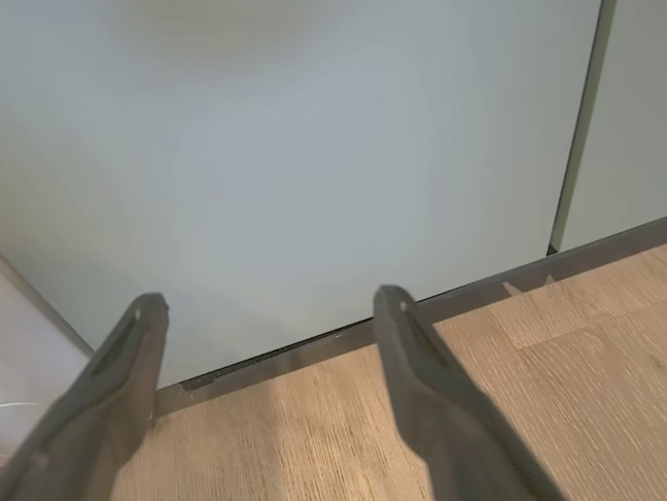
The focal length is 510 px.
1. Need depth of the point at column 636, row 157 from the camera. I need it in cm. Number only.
44.0
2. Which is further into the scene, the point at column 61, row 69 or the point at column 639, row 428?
point at column 639, row 428
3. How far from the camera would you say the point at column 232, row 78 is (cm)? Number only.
27.8
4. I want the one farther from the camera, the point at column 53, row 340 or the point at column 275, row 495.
point at column 275, row 495
